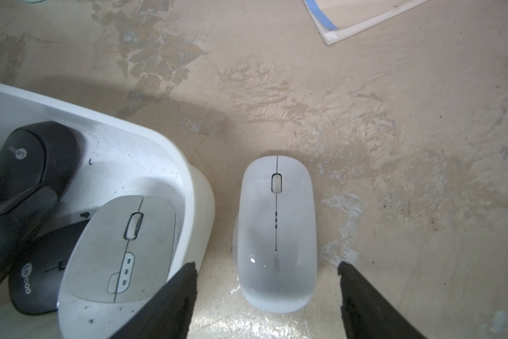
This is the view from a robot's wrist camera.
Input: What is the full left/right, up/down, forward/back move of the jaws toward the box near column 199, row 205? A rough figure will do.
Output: left: 4 centimeters, then up: 2 centimeters, then forward: 3 centimeters
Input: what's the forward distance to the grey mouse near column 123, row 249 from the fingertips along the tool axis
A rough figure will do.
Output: roughly 3 centimeters
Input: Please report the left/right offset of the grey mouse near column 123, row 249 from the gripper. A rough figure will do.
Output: left: 10 centimeters
